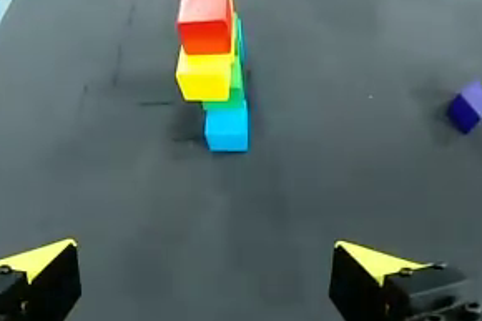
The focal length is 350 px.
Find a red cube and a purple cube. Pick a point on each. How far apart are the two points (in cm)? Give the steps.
Red cube: at (205, 20), depth: about 19.9 cm
Purple cube: at (474, 102), depth: about 23.2 cm
Difference across the image: about 23.3 cm
Depth difference = 23.2 - 19.9 = 3.3 cm
Distance = sqrt(difference across the image^2 + depth difference^2) = sqrt(23.3^2 + 3.3^2) = 23.5 cm
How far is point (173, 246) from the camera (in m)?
0.253
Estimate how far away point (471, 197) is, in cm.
22.4
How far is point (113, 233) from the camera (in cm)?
26.4
